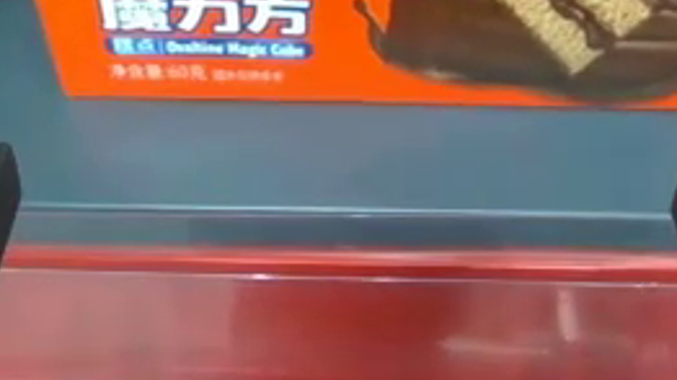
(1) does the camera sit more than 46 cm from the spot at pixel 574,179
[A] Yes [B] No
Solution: B
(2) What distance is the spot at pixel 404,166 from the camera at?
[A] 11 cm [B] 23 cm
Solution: B
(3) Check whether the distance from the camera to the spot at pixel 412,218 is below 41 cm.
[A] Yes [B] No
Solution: A
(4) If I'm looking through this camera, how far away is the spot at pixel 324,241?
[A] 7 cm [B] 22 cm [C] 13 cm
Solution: B
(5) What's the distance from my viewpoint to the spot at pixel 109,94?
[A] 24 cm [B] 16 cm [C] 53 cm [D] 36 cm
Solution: A
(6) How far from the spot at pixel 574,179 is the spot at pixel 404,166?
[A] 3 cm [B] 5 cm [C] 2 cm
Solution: B
